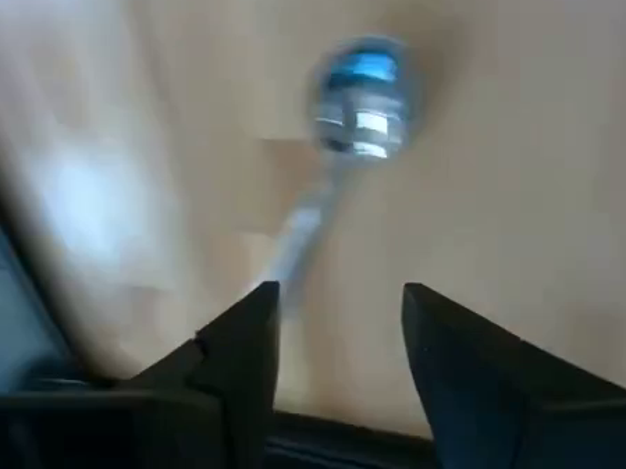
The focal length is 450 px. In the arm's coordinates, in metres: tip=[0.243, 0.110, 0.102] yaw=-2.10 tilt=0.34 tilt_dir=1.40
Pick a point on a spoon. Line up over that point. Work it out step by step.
Spoon: pixel (348, 121)
Spot straight below the gripper: (396, 174)
Offset right in the image: about -0.019 m
Offset up in the image: about 0.024 m
Image right, in the arm's axes = (cos(yaw), sin(yaw)) = (cos(-2.10), sin(-2.10)) = (-0.505, -0.863)
Image up, in the arm's axes = (-sin(yaw), cos(yaw)) = (0.863, -0.505)
Move = offset right * image right + offset up * image up = -0.019 * (-0.505, -0.863) + 0.024 * (0.863, -0.505) = (0.030, 0.004) m
New position = tip + move = (0.243, 0.110) + (0.030, 0.004) = (0.273, 0.114) m
Length of the move = sqrt(0.030^2 + 0.004^2) = 0.030 m
Lined up before moving (within 0.02 m)? 0.030 >= 0.02, so no
